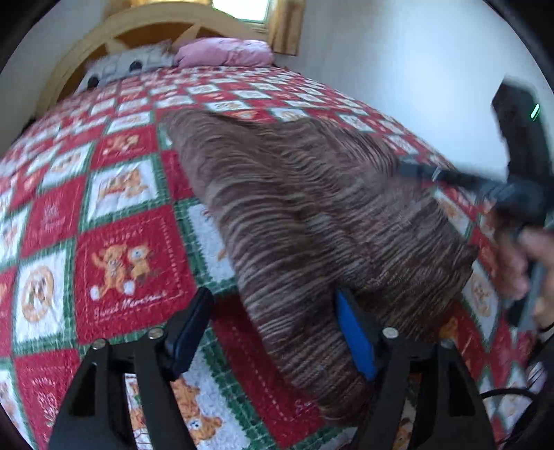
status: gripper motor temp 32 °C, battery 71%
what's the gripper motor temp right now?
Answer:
32 °C
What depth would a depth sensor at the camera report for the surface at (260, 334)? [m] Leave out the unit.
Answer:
0.09
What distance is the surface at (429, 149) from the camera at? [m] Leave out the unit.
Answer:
0.46
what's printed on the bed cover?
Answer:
It has a patchwork of red and white squares with teddy bears on it.
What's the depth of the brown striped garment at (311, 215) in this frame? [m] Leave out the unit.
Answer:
0.13
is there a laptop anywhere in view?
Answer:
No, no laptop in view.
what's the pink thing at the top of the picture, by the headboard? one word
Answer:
Pillow
